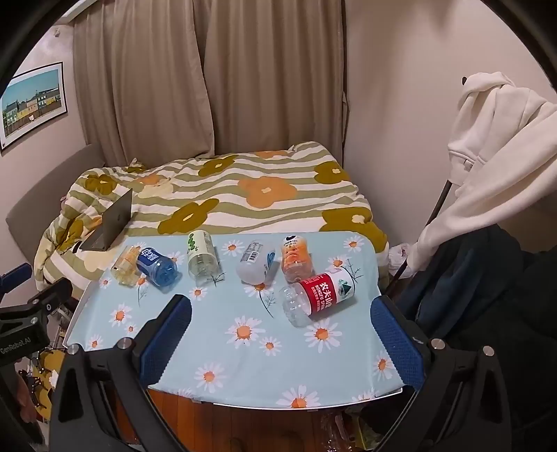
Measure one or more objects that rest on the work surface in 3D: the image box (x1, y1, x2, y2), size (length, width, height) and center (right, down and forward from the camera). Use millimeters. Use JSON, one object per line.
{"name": "clear plastic bottle", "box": [278, 268, 355, 327], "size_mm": [132, 73, 61], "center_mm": [65, 125, 355]}
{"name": "clear plastic bottle", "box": [236, 241, 275, 285], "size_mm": [70, 56, 60], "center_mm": [-42, 80, 420]}
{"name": "clear plastic bottle", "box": [187, 230, 220, 286], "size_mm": [94, 62, 63], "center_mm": [-167, 65, 444]}

